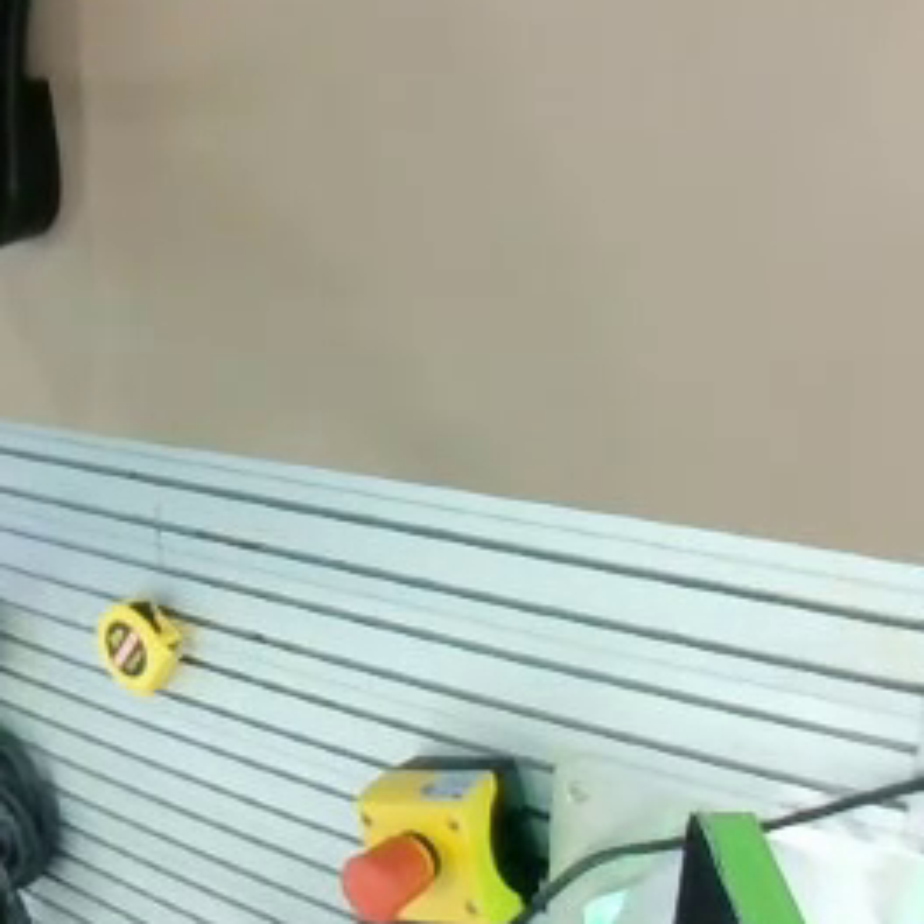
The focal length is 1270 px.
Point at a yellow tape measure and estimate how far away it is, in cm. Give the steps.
Pixel: (138, 642)
Edge pixels: (106, 614), (171, 678)
Apparent size = √((171 - 106)² + (678 - 614)²) = 91 px
Real size ≈ 6.2 cm
Depth = focal length · real size / apparent size = 1270 · 6.2 / 91 = 86.5 cm
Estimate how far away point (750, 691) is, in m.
0.576
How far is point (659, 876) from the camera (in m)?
0.602
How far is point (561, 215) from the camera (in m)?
0.431
